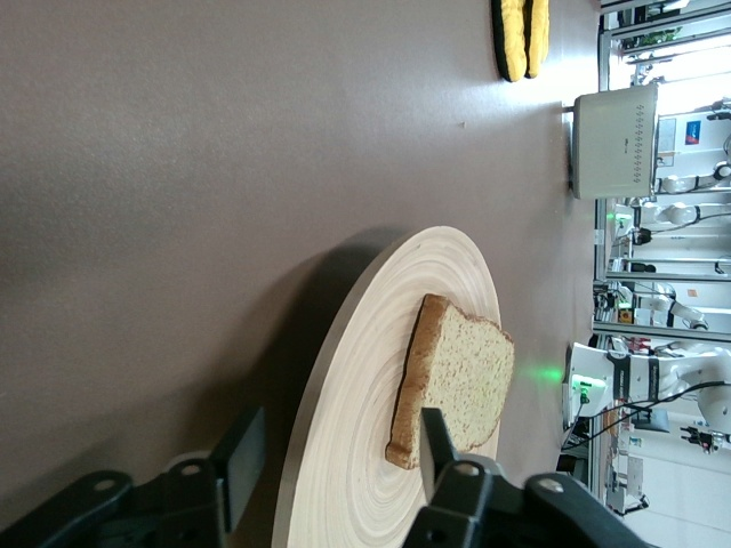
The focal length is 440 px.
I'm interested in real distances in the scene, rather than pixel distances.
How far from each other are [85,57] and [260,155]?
8.0 cm

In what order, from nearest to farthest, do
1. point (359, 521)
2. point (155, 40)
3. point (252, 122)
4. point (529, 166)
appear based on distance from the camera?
point (155, 40) < point (252, 122) < point (359, 521) < point (529, 166)

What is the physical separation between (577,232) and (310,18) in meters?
1.206

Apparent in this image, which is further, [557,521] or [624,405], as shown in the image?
[624,405]

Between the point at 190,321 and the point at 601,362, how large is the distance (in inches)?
47.88

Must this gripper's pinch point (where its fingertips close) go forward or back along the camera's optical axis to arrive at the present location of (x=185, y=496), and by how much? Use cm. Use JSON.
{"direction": "back", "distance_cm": 6.2}

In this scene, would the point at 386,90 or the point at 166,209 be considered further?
the point at 386,90

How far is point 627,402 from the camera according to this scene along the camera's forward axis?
1.141 m

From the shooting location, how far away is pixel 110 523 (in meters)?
0.100

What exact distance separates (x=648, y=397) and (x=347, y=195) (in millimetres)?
1152

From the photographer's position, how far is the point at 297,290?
0.237 metres

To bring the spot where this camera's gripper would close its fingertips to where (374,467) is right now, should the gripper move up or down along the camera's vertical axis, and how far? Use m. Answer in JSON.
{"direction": "down", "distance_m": 0.061}

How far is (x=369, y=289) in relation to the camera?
208 millimetres

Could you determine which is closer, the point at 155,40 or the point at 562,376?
the point at 155,40

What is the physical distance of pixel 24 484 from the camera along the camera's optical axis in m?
0.132

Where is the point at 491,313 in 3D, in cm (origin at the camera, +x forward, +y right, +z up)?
(38.6, 10.7, -3.0)

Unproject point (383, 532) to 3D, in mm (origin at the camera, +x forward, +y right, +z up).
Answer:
(300, 10, -173)

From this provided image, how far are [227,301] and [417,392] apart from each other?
15.6 centimetres

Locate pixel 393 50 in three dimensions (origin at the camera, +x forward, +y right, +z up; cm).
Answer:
(31.5, 1.7, 16.3)

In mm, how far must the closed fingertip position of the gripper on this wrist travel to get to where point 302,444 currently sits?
21

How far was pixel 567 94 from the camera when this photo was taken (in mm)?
1018

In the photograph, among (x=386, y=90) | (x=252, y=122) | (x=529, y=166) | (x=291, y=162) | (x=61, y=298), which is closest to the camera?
(x=61, y=298)

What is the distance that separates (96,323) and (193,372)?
0.046 m

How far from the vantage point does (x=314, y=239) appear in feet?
0.813

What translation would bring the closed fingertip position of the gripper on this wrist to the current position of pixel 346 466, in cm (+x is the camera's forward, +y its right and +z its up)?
(9.0, -0.3, -4.6)

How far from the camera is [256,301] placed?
21.1 cm

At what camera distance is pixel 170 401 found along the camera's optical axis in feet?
0.568
